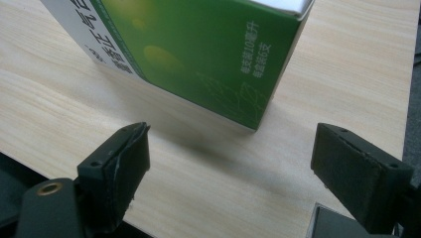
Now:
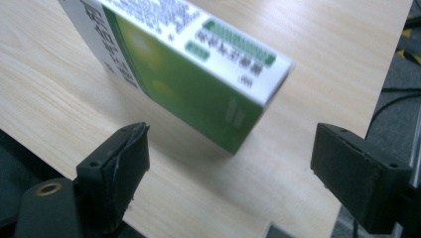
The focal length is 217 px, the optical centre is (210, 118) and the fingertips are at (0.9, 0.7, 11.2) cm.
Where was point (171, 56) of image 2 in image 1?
out of view
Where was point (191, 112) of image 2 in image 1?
[197, 82]
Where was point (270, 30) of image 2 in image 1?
out of view
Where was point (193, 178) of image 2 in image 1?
[211, 164]
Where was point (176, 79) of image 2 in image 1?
[169, 31]
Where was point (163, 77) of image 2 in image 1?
[154, 37]
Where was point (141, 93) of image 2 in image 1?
[137, 79]
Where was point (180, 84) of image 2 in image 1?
[175, 36]
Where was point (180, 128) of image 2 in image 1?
[187, 110]
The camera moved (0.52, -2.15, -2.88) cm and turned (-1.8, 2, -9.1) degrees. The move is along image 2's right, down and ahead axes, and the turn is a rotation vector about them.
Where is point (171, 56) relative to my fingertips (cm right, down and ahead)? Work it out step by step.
Match in image 1: out of view, so can't triangulate
Depth by eye ≈ 10.0 cm
Right of the camera = (x - centre x) * depth / focal length = (171 - 210) * 10.0 / 217 = -1.8 cm
Down from the camera = (y - centre y) * depth / focal length = (56 - 118) * 10.0 / 217 = -2.9 cm
From the fingertips = (right, down, depth) - fingertips = (-1.8, -2.9, 10.0) - (0.9, 0.7, 11.2) = (-2.7, -3.6, -1.2) cm
Between the fingers? no
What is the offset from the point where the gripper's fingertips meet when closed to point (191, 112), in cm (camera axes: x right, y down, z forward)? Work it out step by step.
Match in image 1: (197, 82)
Lens distortion: small
With the camera's turn undone = (197, 82) rotated by (1.8, -2, 9.1) degrees = (196, 73)
Disparity in y = 73 - 112 = -39 px
Pixels from centre = 73 - 118 = -45 px
Depth = (focal length * move down - pixels from centre * move ahead) / disparity = (217 * (-2.15) - (-45) * (-2.88)) / (-39) = (-466.55 - 129.6) / (-39) = -596.15 / (-39) = 15.3 cm
Right of the camera = (x - centre x) * depth / focal length = (191 - 210) * 15.3 / 217 = -1.3 cm
Down from the camera = (y - centre y) * depth / focal length = (112 - 118) * 15.3 / 217 = -0.4 cm
From the fingertips = (right, down, depth) - fingertips = (-1.3, -0.4, 15.3) - (0.9, 0.7, 11.2) = (-2.2, -1.1, 4.1) cm
Between the fingers? no
